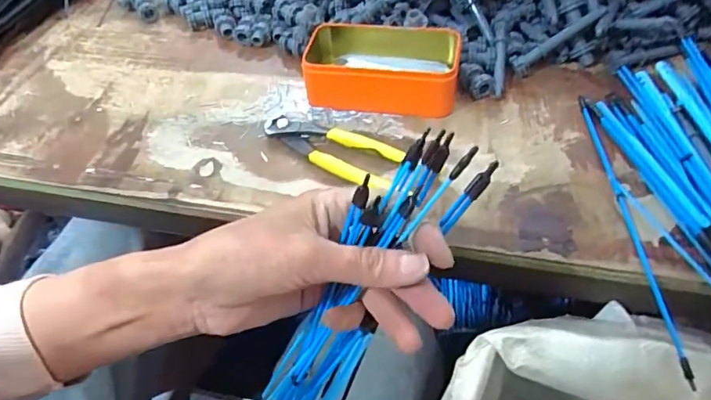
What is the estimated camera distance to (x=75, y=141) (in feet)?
1.574

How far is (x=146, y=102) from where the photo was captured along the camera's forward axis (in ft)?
1.687

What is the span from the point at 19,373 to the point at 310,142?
27.5cm

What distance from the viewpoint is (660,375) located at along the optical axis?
340 millimetres

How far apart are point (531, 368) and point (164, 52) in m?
0.489

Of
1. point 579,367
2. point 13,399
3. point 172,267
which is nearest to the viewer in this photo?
point 172,267

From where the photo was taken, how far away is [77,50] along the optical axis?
22.75 inches

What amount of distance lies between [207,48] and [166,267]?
1.268ft

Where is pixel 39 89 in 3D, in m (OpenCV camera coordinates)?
(-0.337, -0.118, 0.535)

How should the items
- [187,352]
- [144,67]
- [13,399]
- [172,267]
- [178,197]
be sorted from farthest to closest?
[187,352], [144,67], [178,197], [13,399], [172,267]

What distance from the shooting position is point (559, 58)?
1.631 ft

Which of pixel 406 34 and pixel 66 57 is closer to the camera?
pixel 406 34

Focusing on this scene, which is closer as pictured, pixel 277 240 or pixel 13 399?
pixel 277 240

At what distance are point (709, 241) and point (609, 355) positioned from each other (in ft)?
0.334

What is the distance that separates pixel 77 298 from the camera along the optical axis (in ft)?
0.858

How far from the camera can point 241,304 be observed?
0.833 feet

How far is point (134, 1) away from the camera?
0.620 metres

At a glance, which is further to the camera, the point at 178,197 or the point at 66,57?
the point at 66,57

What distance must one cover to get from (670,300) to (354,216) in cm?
29.1

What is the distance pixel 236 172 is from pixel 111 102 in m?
0.180

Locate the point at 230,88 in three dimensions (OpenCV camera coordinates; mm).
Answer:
(-129, -116, 522)

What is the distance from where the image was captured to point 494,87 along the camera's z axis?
477 mm

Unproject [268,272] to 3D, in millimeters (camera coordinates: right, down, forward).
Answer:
(-42, 34, 241)
